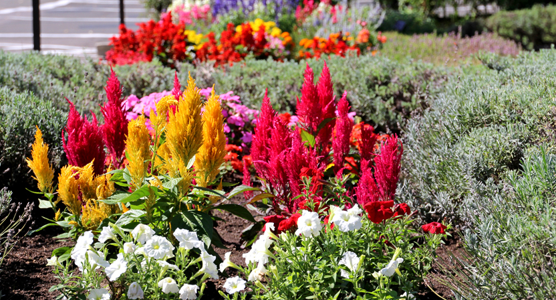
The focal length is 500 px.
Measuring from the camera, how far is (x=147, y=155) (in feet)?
8.57

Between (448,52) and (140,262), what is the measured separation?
21.8 ft

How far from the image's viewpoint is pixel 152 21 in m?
6.55

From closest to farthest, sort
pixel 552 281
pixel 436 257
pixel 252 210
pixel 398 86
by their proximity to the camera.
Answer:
pixel 552 281, pixel 436 257, pixel 252 210, pixel 398 86

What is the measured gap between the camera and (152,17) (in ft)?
50.1

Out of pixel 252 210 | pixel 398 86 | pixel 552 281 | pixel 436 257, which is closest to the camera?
pixel 552 281

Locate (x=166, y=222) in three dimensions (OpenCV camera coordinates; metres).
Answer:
(-0.59, 0.38, 2.64)

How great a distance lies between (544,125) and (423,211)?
0.95 metres

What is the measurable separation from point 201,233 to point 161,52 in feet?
14.6

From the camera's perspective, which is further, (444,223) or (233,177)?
(233,177)

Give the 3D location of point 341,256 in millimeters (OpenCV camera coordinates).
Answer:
(302, 506, 2385)

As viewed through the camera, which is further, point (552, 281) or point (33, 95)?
point (33, 95)

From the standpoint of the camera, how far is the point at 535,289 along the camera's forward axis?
6.58ft

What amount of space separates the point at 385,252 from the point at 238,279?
1095mm

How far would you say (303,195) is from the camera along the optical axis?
2.71 meters

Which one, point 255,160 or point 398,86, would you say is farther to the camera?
point 398,86

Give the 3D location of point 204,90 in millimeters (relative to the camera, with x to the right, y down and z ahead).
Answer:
(-662, -541, 4500)

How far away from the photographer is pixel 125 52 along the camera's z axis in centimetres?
665

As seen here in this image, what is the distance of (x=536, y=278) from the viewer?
79.7 inches

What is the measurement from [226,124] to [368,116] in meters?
1.42

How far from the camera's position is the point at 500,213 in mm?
2368

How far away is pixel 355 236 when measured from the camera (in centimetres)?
243

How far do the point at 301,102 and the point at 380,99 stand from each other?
1759mm
